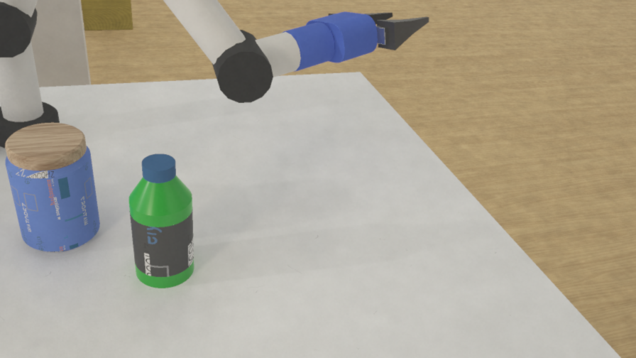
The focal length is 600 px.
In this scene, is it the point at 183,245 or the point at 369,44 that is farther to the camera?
the point at 369,44

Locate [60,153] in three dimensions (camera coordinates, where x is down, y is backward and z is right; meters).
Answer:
(-0.024, -0.564, -0.243)

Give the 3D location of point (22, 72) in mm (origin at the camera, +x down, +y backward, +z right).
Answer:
(-131, -732, -363)

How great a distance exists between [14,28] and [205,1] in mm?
228

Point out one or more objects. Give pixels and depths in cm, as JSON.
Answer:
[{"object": "bottle", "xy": [162, 224], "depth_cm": 54.7}, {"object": "jar", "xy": [52, 186], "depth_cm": 56.9}]

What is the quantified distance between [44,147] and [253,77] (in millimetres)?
233

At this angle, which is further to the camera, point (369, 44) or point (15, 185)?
point (369, 44)

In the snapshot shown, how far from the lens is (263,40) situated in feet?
2.307

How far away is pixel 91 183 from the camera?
1.996 feet

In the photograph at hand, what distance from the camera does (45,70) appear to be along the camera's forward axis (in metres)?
2.272

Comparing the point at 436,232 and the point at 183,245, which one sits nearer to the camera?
the point at 183,245

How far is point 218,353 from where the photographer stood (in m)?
0.529

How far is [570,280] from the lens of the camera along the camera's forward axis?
6.115ft

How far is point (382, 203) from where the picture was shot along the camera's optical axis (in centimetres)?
74.7

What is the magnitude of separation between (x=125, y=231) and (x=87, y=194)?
0.227 ft

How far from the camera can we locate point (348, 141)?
871 millimetres

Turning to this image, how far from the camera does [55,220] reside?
0.590 metres

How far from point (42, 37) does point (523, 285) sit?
209.1cm
